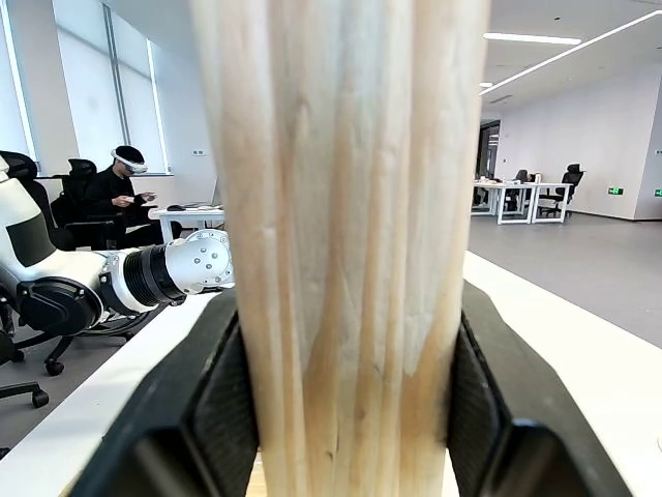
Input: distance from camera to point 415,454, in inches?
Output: Roughly 2.6 inches.
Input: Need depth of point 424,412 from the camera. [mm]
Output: Roughly 65 millimetres.
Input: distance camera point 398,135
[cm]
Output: Roughly 5.4 centimetres.
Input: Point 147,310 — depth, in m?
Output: Roughly 0.368 metres.
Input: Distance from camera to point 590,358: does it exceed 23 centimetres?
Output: Yes.
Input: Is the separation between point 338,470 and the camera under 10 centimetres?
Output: Yes.
